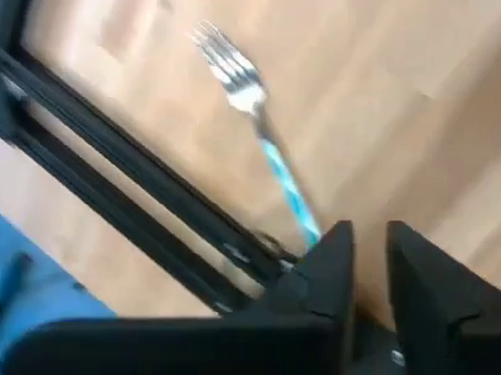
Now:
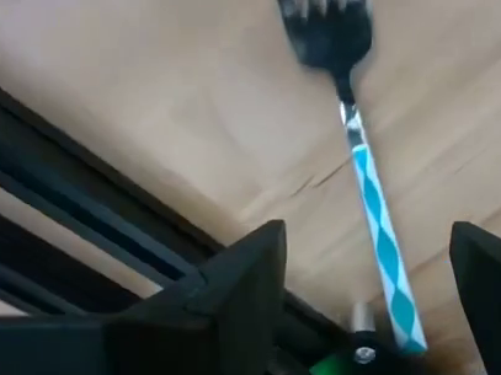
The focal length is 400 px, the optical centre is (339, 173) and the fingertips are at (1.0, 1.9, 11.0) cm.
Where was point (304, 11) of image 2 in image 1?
[228, 81]
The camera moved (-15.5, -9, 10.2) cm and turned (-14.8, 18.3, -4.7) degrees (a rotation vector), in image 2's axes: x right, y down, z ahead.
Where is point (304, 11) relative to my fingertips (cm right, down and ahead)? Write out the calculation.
Same point in image 1: (228, 81)
Lens distortion: small
Corrected for the turn = (228, 81) rotated by (14.8, -18.3, 4.7) degrees = (62, -84)
Shift in x = 62 − 304 = -242 px
Pixels from centre = 62 − 339 = -277 px
Depth = (focal length × move right − pixels from centre × move ahead) ÷ shift = (400 × (-15.5) − (-277) × 10.2) ÷ (-242) = (-6200 − (-2825.4)) ÷ (-242) = -3374.6 ÷ (-242) = 13.9 cm
Right of the camera = (x − centre x) × depth ÷ focal length = (304 − 339) × 13.9 ÷ 400 = -1.2 cm
Down from the camera = (y − centre y) × depth ÷ focal length = (11 − 173) × 13.9 ÷ 400 = -5.6 cm
Offset = (right, down, depth) − fingertips = (-1.2, -5.6, 13.9) − (1.0, 1.9, 11.0) = (-2.2, -7.5, 2.9) cm
Is that point where the fingertips would close? no
